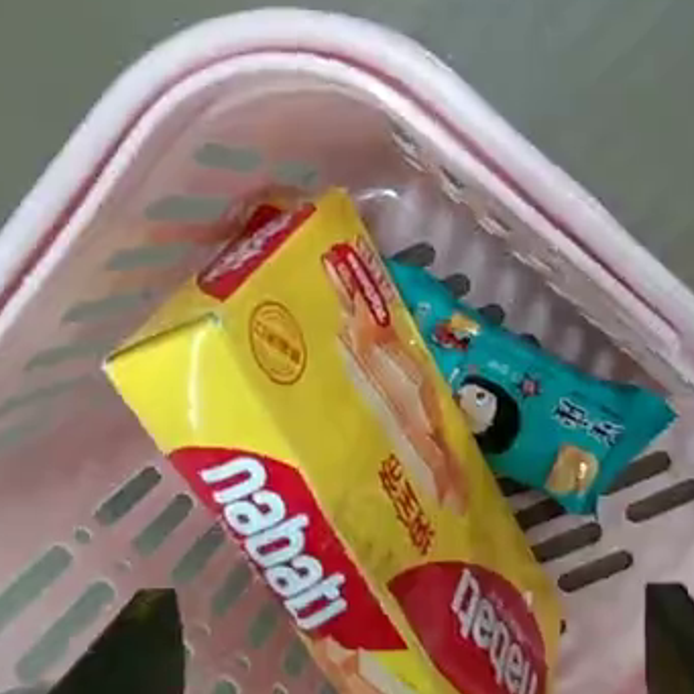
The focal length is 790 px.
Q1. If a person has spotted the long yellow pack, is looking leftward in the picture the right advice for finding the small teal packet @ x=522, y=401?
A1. No.

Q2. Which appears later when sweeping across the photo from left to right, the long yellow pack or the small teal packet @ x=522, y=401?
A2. The small teal packet.

